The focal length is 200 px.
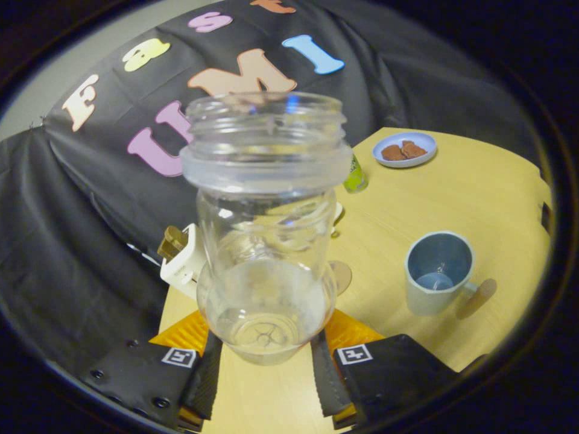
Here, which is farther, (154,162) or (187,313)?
(154,162)

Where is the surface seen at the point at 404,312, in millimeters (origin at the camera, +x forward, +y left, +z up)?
(203, -160, -143)

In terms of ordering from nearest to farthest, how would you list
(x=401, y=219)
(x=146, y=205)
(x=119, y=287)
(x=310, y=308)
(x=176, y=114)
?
(x=310, y=308)
(x=401, y=219)
(x=119, y=287)
(x=176, y=114)
(x=146, y=205)

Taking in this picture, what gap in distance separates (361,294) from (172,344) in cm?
27.1

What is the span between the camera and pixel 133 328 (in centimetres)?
40.1

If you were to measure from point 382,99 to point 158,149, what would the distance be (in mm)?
1006

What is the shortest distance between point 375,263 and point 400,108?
92.5cm

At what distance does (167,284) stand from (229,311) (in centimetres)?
81.5

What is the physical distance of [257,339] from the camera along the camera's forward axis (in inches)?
2.99

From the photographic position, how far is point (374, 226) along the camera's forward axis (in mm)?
369

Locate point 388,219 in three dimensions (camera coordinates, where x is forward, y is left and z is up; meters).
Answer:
(0.361, -0.199, -0.003)

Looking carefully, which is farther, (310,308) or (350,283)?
(350,283)

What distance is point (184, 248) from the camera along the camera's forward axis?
360 millimetres

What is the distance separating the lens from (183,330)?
3.20 inches

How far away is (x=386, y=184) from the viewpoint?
1.467 feet

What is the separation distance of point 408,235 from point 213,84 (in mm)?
814

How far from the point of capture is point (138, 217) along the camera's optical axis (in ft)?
2.136

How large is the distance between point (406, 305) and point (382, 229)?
17.8cm

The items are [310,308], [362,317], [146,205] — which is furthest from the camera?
[146,205]

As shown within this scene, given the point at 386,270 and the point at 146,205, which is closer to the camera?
the point at 386,270

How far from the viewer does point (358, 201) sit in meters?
0.460

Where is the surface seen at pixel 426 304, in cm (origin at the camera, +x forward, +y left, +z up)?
(15.9, -15.6, -10.6)

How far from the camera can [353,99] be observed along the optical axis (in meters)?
0.686
